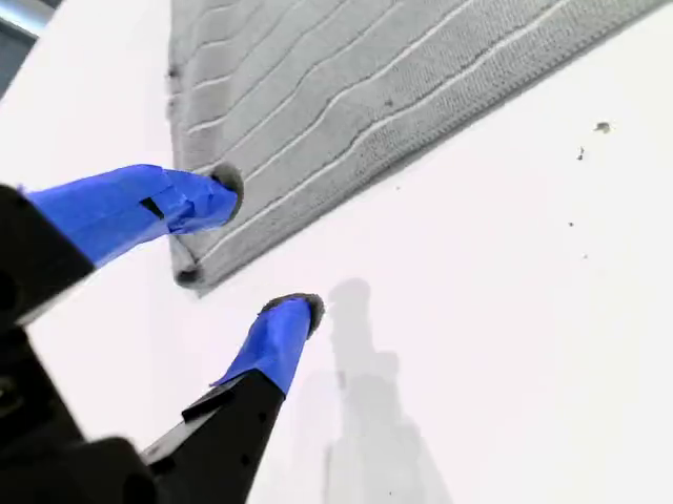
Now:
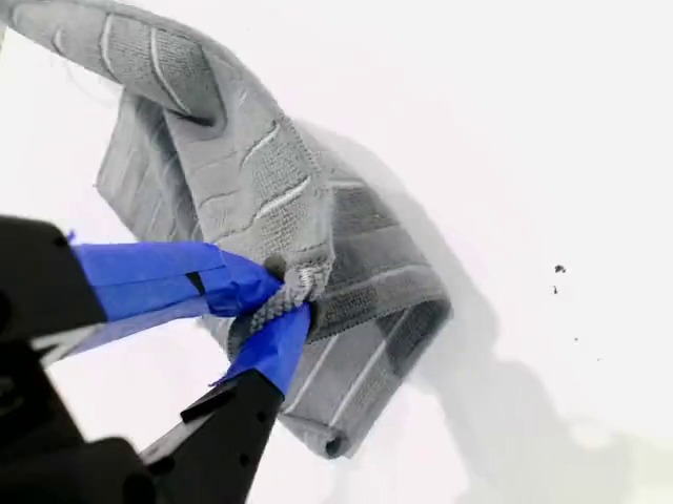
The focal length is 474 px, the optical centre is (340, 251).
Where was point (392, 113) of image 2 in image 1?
out of view
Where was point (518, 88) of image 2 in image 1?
out of view
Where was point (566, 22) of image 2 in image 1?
out of view
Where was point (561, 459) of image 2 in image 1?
[476, 333]
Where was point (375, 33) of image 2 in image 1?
out of view
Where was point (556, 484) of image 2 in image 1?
[458, 362]
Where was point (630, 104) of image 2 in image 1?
out of view
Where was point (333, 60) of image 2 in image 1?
out of view
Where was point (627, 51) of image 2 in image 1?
out of view
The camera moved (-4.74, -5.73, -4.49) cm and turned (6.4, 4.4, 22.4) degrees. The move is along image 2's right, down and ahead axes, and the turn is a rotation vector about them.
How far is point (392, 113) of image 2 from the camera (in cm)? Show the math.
Same point in image 1: out of view, so can't triangulate
Estimated depth ≈ 23.3 cm
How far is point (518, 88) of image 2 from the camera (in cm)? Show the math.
Same point in image 1: out of view, so can't triangulate
Estimated depth ≈ 19.5 cm
